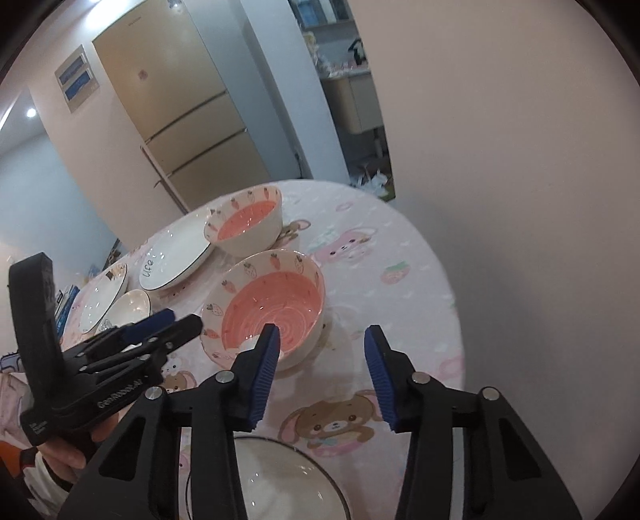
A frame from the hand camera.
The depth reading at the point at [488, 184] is 26.1 cm.
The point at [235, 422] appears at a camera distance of 6.5 cm.
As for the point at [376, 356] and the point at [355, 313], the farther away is the point at [355, 313].
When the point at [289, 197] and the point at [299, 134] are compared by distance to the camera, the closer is the point at [289, 197].
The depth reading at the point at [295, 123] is 123.9 cm.
